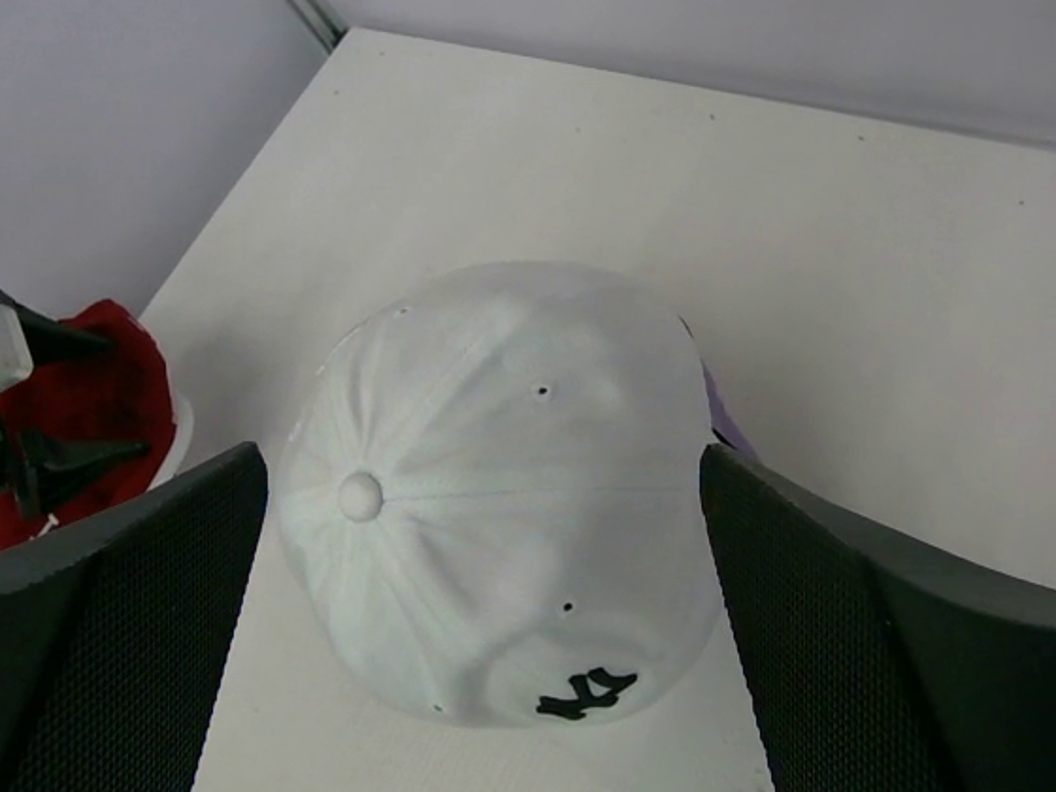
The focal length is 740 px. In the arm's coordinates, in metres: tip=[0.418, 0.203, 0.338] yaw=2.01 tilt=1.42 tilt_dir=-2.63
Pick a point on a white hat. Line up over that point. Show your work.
White hat: pixel (489, 479)
Where the gripper would land: (643, 586)
Error right in the picture: about -0.037 m
Error up in the picture: about 0.030 m
Picture right, in the arm's axes = (cos(yaw), sin(yaw)) = (cos(2.01), sin(2.01)) = (-0.425, 0.905)
Picture up, in the arm's axes = (-sin(yaw), cos(yaw)) = (-0.905, -0.425)
Move = error right * picture right + error up * picture up = -0.037 * (-0.425, 0.905) + 0.030 * (-0.905, -0.425) = (-0.011, -0.046) m
Goal = tip + move = (0.418, 0.203) + (-0.011, -0.046) = (0.407, 0.157) m
Distance to move = sqrt((-0.011)^2 + (-0.046)^2) = 0.047 m
Lined up to begin with (within 0.02 m)? 0.047 >= 0.02, so no
